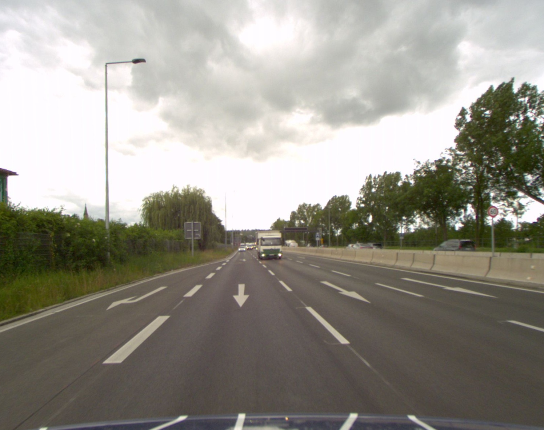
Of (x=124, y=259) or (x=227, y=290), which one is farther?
(x=124, y=259)

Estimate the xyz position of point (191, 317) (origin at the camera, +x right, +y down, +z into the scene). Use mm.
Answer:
(-1963, 2455, 7614)

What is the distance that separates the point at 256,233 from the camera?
4121 centimetres

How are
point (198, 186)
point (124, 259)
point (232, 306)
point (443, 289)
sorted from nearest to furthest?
point (232, 306) → point (443, 289) → point (124, 259) → point (198, 186)

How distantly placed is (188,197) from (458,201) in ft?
122

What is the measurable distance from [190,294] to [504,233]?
52.1 metres

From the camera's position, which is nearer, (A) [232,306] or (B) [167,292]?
(A) [232,306]

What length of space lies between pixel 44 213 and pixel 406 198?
43125 mm

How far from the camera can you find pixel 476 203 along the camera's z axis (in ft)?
159

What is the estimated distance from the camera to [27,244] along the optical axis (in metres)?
11.3

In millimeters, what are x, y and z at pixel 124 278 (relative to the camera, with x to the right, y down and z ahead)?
(-7259, 3107, 15278)

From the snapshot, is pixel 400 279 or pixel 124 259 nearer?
pixel 400 279

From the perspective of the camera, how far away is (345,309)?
834cm

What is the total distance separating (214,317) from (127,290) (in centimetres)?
697

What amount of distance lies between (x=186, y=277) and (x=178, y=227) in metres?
35.2

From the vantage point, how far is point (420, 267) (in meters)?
17.0

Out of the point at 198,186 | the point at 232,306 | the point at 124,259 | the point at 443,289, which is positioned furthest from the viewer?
the point at 198,186

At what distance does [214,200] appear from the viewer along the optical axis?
53713mm

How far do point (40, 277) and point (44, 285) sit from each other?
1.21 meters

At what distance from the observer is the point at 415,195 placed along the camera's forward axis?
4263 cm

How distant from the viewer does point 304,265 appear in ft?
79.0

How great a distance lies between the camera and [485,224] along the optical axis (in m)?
48.5

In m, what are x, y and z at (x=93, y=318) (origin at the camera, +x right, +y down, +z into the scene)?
(-4.44, 2.55, 7.60)
